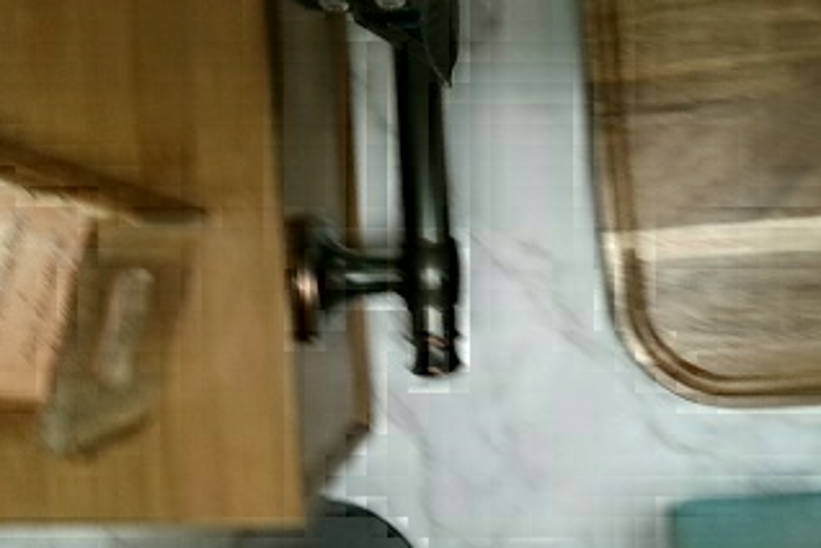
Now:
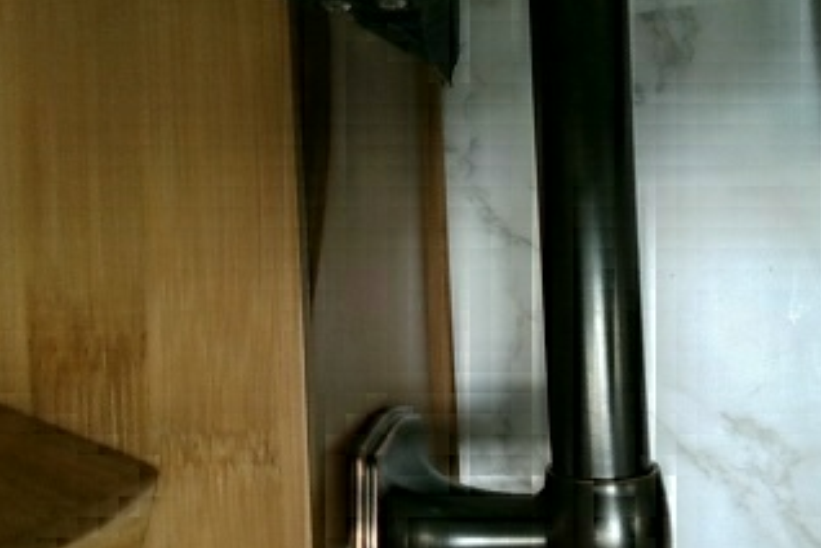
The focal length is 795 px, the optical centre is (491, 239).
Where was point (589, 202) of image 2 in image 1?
[419, 100]
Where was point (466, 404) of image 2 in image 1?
[364, 239]
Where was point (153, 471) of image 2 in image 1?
[202, 210]
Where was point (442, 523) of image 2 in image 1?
[342, 264]
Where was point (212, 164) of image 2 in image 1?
[229, 70]
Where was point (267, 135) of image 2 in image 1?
[255, 57]
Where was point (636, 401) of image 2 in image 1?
[442, 204]
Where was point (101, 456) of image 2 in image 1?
[179, 204]
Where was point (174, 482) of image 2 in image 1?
[213, 215]
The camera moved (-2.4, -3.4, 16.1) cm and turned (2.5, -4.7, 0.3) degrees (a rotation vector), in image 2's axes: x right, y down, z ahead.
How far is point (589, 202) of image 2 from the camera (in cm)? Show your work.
Same point in image 1: (419, 100)
Lens distortion: small
Without the rotation = (419, 100) rotated by (-2.5, 4.7, -0.3) degrees = (484, 136)
Disparity in x = 484 - 589 = -105 px
Pixels from centre = 484 - 491 = -7 px
Depth = (focal length * move right - pixels from centre * move ahead) / disparity = (795 * (-2.4) - (-7) * 16.1) / (-105) = (-1908 - (-112.7)) / (-105) = -1795.3 / (-105) = 17.1 cm
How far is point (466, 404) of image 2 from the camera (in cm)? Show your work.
Same point in image 1: (364, 239)
Lens distortion: small
Without the rotation = (364, 239) rotated by (-2.5, 4.7, -0.3) degrees = (430, 274)
Disparity in y = 274 - 404 = -130 px
Pixels from centre = 274 - 239 = 35 px
Depth = (focal length * move down - pixels from centre * move ahead) / disparity = (795 * (-3.4) - 35 * 16.1) / (-130) = (-2703 - 563.5) / (-130) = -3266.5 / (-130) = 25.1 cm
